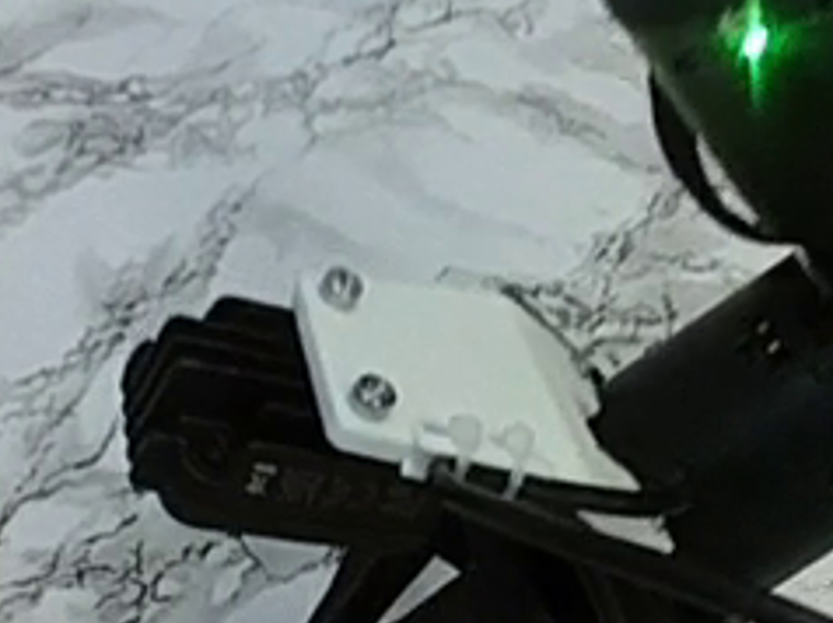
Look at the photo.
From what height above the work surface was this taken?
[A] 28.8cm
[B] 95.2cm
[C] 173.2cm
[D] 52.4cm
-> A
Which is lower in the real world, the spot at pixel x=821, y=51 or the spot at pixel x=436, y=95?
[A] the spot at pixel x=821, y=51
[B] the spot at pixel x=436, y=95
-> B
